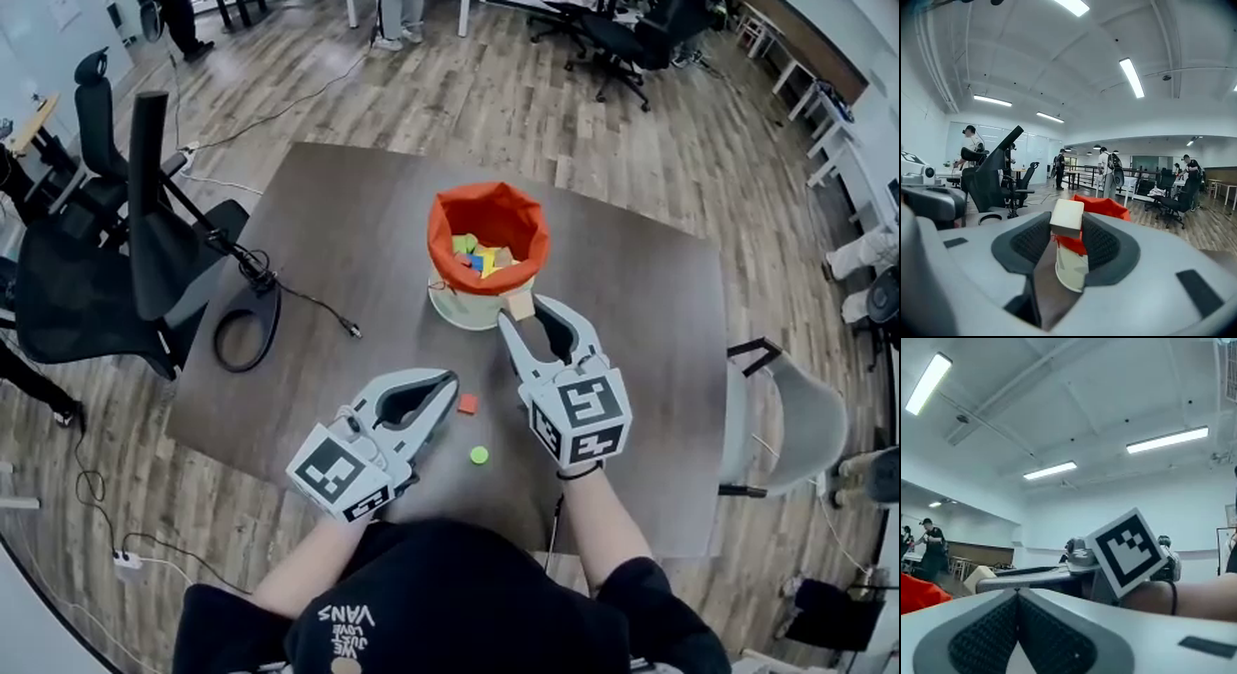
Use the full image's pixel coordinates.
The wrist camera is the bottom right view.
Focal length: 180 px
Query: Between the spot at (918, 404) and the spot at (1174, 475), how much farther out is the latter, in centimetres? Tell me briefly.
Result: The spot at (1174, 475) sits 214 centimeters further back.
Query: Quick one: depth of the spot at (1016, 351), in centimetres? Tell me briefly.
Result: 193 centimeters or so.
Query: Report the depth value at the spot at (1126, 586). [centimetres] Tell me briefly.
Result: Approximately 17 centimeters.
